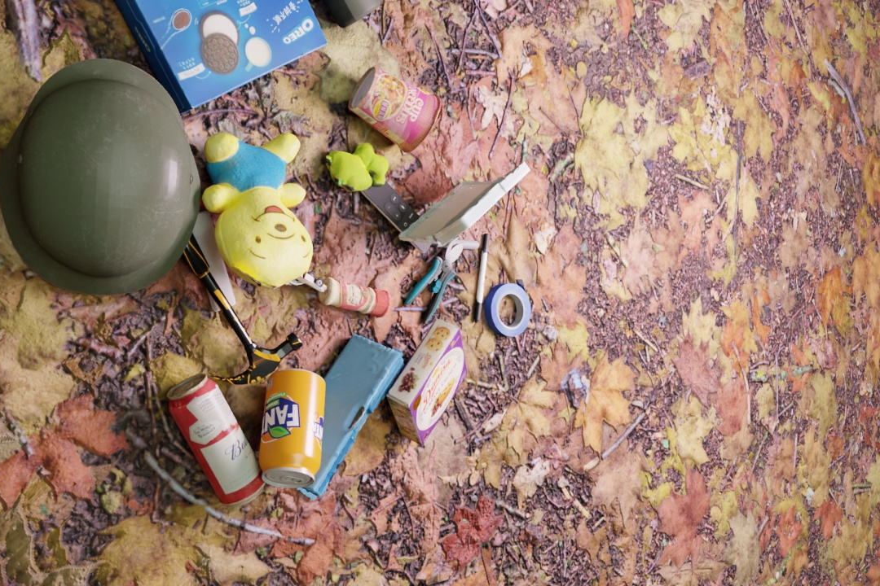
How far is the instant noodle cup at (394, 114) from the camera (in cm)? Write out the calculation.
Edge pixels: (355, 87), (432, 127)
Physical size across the view ≈ 12.7 cm
Apparent size = √((432 − 355)² + (127 − 87)²) = 87 px
Focal length ≈ 750 px
Depth = focal length × physical size ÷ apparent size = 750 × 12.7 ÷ 87 = 109.5 cm
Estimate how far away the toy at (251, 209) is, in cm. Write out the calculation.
Edge pixels: (248, 144), (265, 287)
Physical size across the view ≈ 18.5 cm
Apparent size = √((265 − 248)² + (287 − 144)²) = 144 px
Depth = focal length × physical size ÷ apparent size = 750 × 18.5 ÷ 144 = 96.4 cm
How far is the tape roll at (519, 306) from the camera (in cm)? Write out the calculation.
Edge pixels: (507, 283), (507, 336)
Physical size across the view ≈ 9.1 cm
Apparent size = 336 − 283 = 53 px
Depth = focal length × physical size ÷ apparent size = 750 × 9.1 ÷ 53 = 128.8 cm
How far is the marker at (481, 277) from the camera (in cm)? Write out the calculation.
Edge pixels: (485, 233), (477, 321)
Physical size across the view ≈ 14.7 cm
Apparent size = √((485 − 477)² + (321 − 233)²) = 88 px
Depth = focal length × physical size ÷ apparent size = 750 × 14.7 ÷ 88 = 125.3 cm
